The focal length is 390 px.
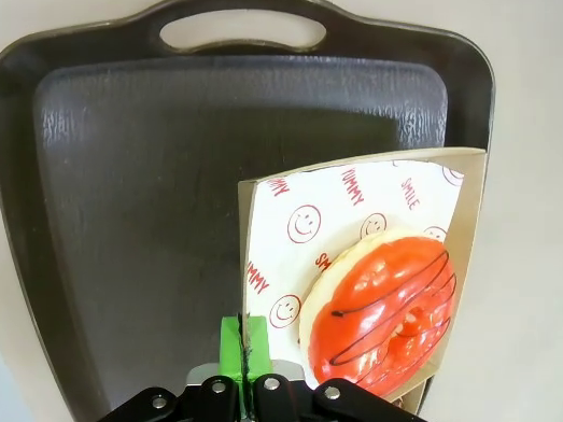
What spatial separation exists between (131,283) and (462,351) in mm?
283

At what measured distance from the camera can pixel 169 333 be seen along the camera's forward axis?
256mm

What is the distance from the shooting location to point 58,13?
175 millimetres

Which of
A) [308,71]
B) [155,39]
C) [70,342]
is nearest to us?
[155,39]

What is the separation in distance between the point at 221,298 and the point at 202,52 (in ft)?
0.509

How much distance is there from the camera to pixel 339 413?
9.0cm

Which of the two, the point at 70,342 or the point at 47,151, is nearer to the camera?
the point at 47,151

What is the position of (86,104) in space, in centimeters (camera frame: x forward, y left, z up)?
(19.6, 10.9, 6.1)

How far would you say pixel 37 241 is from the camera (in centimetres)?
20.9

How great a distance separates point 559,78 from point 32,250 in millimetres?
393

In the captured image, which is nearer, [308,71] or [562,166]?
[308,71]

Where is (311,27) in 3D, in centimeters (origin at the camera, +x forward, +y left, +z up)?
(19.9, -1.8, 10.1)

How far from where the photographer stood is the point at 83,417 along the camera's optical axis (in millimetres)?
256

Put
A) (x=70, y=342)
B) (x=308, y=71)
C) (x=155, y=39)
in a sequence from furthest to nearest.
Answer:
(x=70, y=342), (x=308, y=71), (x=155, y=39)

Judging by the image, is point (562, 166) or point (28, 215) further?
point (562, 166)

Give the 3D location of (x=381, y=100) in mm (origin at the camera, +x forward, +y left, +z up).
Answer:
(223, -60, 66)

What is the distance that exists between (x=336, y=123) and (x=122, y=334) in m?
0.201

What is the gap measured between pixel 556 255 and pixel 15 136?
0.425 metres

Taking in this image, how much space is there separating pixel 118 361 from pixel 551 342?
0.428 meters

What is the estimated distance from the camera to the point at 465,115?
0.725ft

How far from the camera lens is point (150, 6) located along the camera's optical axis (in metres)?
0.167

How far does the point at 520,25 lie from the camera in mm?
219

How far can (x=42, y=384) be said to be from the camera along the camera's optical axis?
0.850ft
